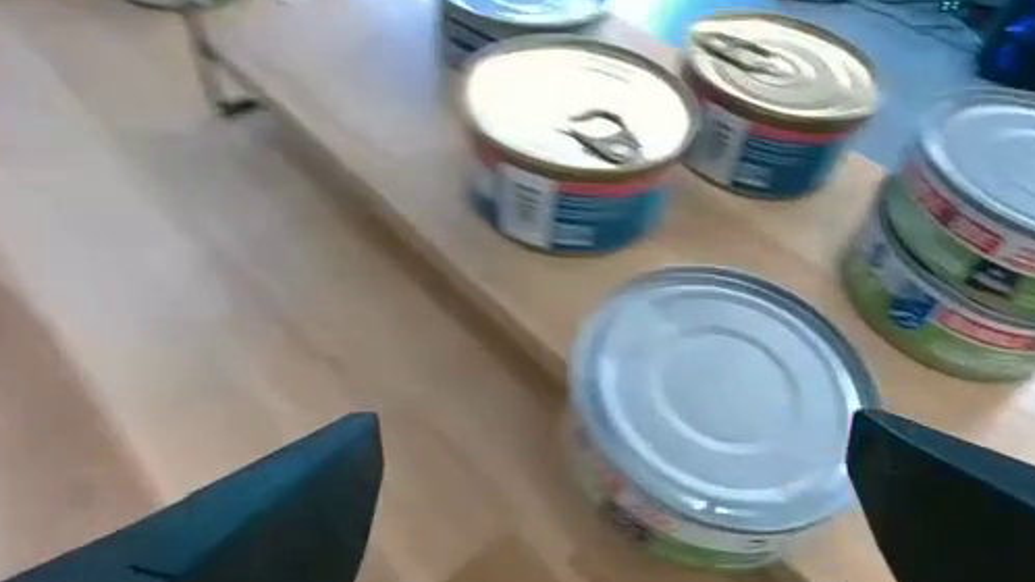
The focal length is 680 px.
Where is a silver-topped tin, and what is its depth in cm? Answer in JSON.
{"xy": [718, 414], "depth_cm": 17.8}
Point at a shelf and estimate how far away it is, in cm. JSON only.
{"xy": [427, 173], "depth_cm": 27.8}
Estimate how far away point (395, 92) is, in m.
0.313
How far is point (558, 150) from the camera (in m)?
0.229
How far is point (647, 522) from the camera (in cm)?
17.1
